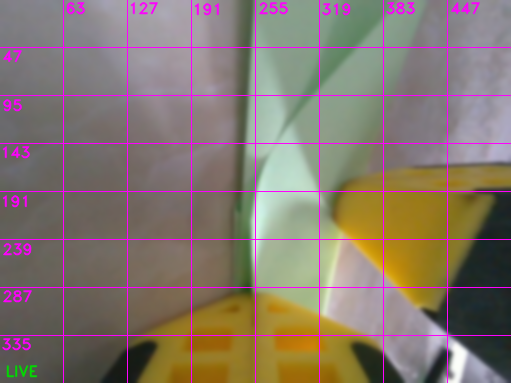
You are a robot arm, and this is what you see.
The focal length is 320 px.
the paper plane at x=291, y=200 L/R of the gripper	right
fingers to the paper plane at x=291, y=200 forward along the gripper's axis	1.5 cm
